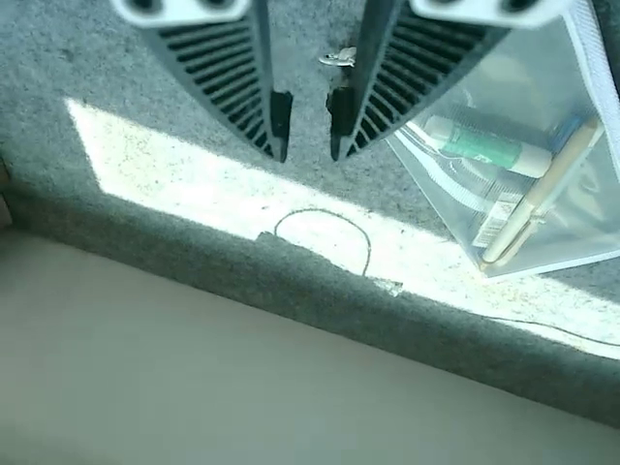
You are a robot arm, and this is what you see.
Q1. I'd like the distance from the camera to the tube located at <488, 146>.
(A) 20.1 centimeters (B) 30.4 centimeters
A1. B

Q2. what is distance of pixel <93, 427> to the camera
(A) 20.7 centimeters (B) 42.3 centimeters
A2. B

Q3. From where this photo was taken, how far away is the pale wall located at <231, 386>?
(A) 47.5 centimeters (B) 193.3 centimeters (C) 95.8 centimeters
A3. A

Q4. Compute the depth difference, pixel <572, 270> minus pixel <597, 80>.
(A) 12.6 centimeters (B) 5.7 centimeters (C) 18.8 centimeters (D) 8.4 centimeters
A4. A

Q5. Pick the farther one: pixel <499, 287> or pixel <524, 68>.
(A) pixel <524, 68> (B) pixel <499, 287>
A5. B

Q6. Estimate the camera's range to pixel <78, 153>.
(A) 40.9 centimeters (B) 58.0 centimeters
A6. A

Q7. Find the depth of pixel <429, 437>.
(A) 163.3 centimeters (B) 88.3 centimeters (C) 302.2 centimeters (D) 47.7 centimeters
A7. D

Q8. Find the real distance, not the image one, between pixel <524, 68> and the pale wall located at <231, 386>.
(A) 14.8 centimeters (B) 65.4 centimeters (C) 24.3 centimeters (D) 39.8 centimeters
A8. D

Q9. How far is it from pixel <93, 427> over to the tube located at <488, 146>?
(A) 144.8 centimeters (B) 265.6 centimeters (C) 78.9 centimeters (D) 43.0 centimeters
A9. D

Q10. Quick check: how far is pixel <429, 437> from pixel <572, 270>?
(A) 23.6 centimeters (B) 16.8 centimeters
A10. A

